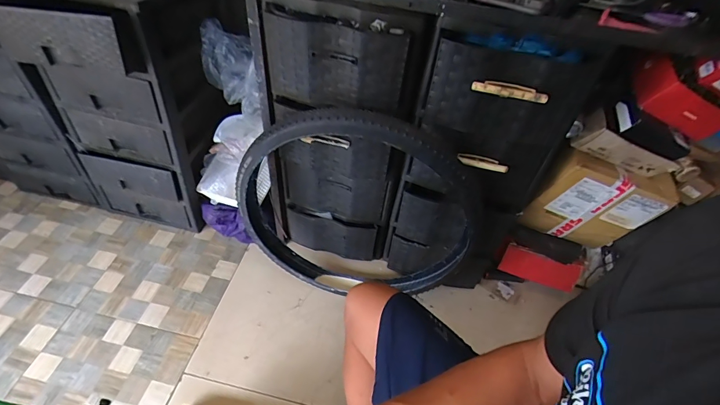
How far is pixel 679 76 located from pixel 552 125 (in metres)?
0.31

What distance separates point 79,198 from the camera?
1.41 meters

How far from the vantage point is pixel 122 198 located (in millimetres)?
1332

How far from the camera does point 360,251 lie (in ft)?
4.21

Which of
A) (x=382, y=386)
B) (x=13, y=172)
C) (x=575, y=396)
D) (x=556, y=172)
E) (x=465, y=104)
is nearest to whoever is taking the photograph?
(x=575, y=396)

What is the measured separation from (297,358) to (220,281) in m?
0.37

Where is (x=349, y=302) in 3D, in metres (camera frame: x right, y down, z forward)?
(-0.022, 0.204, 0.779)

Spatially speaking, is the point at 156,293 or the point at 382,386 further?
the point at 156,293

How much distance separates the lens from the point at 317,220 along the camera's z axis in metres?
1.20

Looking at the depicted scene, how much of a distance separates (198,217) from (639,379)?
130.8 cm

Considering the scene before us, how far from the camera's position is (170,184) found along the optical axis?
1210 mm

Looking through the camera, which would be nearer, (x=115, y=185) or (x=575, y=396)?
(x=575, y=396)

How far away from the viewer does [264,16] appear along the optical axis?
30.80 inches

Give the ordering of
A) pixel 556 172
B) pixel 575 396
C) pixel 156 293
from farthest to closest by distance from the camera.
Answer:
pixel 156 293 > pixel 556 172 > pixel 575 396

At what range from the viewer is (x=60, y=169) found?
1287 mm

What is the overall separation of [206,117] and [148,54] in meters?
0.26

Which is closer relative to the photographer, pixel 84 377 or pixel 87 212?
pixel 84 377

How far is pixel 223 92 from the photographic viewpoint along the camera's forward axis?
1166mm

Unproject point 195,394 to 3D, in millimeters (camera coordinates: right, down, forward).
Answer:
(-440, 513, 1019)

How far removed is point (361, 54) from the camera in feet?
2.53

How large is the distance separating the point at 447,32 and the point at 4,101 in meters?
1.25

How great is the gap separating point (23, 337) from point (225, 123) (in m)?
0.84

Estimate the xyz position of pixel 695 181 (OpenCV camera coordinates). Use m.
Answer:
(0.873, -0.055, 0.989)
